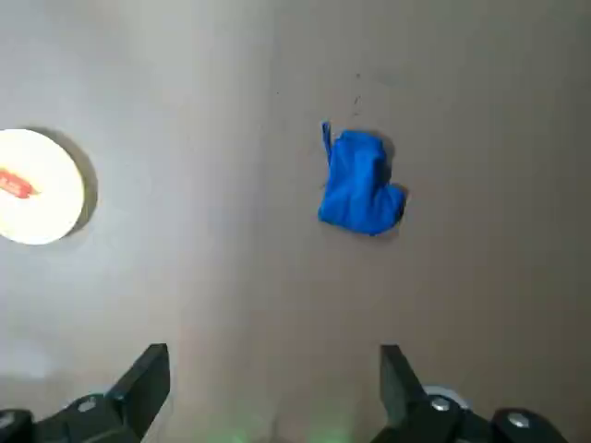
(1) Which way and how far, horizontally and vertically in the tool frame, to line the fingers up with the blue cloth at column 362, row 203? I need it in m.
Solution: right by 0.11 m / up by 0.04 m
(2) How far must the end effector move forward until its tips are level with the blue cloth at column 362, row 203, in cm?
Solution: 40 cm
